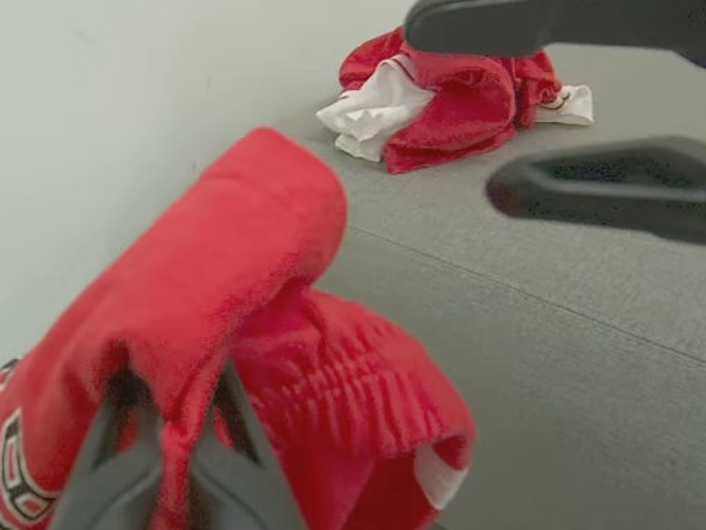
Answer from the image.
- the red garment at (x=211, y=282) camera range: 0.099 meters
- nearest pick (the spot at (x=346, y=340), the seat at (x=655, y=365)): the spot at (x=346, y=340)
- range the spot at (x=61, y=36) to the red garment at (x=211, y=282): 0.593 meters
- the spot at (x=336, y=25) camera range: 0.954 meters
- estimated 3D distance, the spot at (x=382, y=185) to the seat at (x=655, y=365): 0.237 meters
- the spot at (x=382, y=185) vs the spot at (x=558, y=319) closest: the spot at (x=558, y=319)
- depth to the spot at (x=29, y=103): 0.585 meters
